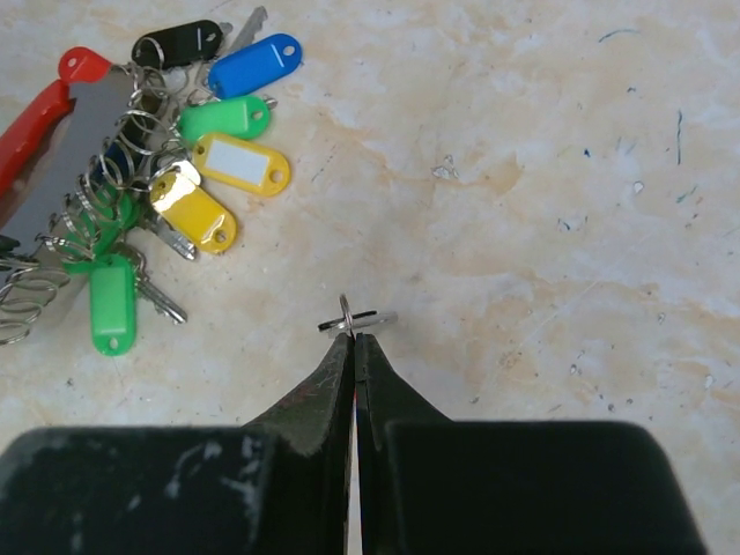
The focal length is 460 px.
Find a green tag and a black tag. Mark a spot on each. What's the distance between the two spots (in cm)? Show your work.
Green tag: pixel (243, 116), depth ≈ 21.8 cm
Black tag: pixel (180, 45), depth ≈ 22.6 cm
Offset across the image ≈ 5.2 cm
Depth offset = 22.6 - 21.8 = 0.8 cm
Straight-line distance = √(offset across the image² + depth offset²) = √(5.2² + 0.8²) = 5.3 cm
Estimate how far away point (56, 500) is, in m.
0.030
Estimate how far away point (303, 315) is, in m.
0.205
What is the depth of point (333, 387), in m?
0.098
